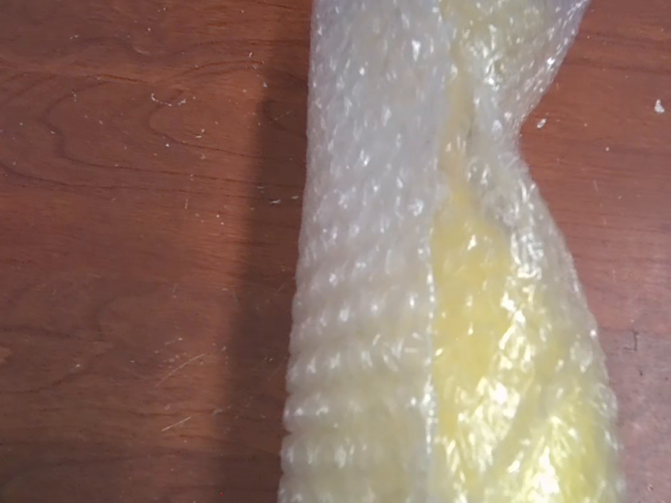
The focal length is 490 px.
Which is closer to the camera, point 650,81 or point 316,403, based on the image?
point 316,403

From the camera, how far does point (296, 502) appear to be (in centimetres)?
10.0

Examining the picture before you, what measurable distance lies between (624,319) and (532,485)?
112 millimetres

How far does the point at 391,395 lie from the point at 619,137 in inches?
6.68

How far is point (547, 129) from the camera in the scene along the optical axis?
20.3cm

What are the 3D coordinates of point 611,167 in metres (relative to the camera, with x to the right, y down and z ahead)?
(0.118, -0.034, 0.192)

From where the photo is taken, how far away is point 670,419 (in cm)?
15.8

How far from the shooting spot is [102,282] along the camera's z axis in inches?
8.55

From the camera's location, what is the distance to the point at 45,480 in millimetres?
196

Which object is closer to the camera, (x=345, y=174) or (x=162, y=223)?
(x=345, y=174)

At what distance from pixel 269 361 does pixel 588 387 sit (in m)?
0.123

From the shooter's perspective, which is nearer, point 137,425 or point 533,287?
point 533,287

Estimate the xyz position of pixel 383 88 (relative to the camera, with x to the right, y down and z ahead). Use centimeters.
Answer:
(1.3, -3.7, 12.0)

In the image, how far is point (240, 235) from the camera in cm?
21.3

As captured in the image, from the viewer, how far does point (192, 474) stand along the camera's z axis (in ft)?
0.611

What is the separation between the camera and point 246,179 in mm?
221

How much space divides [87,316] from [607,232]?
0.208 m
